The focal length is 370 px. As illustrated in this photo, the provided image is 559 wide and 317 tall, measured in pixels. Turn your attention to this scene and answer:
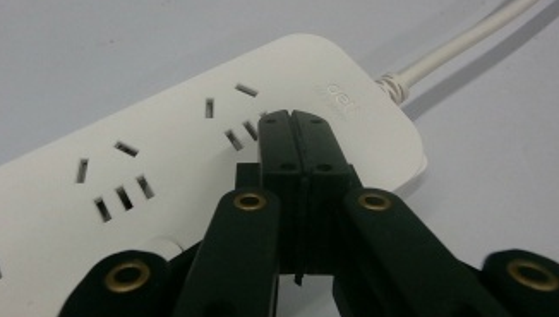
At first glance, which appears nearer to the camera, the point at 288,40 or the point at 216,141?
the point at 216,141

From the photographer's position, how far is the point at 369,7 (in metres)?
0.194

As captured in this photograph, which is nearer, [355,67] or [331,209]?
[331,209]

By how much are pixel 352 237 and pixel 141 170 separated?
0.066m

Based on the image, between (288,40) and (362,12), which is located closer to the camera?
(288,40)

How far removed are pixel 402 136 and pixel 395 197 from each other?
0.046 metres

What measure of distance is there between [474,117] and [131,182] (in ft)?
0.466

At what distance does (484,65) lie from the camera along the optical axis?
17.9 centimetres

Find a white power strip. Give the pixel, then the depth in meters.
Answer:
(114, 189), 0.104 meters

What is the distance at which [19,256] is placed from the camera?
93mm

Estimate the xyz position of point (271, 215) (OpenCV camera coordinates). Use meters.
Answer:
(-0.002, 0.011, 0.072)

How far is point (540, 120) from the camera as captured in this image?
0.544 ft

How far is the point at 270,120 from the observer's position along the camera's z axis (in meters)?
0.108

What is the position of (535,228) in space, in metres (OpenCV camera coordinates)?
(0.095, 0.026, 0.141)

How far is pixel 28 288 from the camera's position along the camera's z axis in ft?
0.294

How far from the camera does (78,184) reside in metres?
0.104

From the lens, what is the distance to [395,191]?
11.2 centimetres

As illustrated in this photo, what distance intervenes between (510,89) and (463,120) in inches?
1.24
